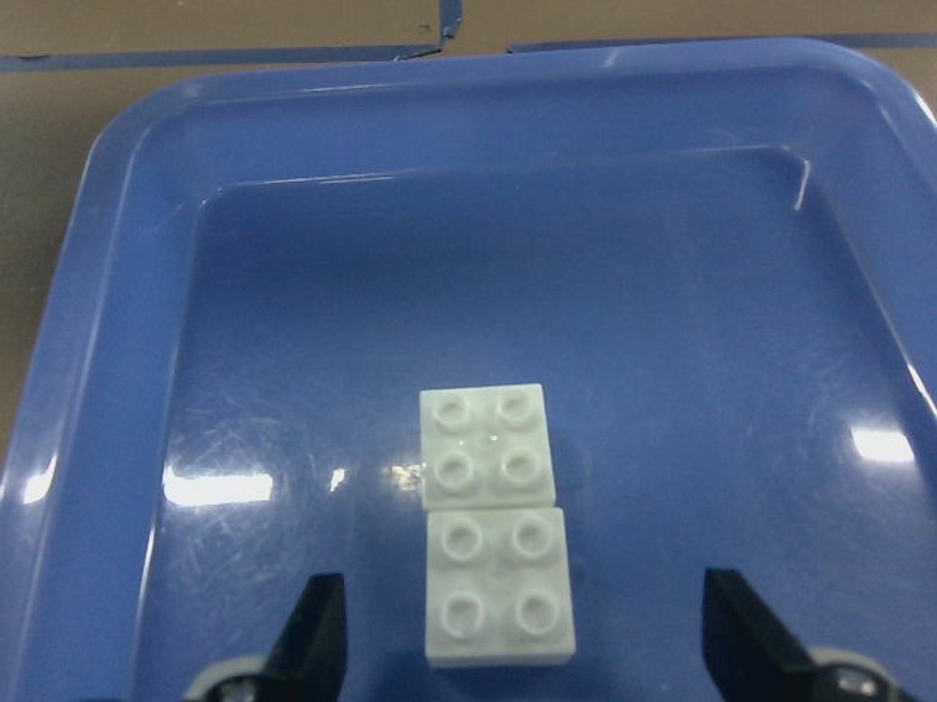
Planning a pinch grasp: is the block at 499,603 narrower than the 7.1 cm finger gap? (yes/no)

Yes

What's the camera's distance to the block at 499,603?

14.9 cm

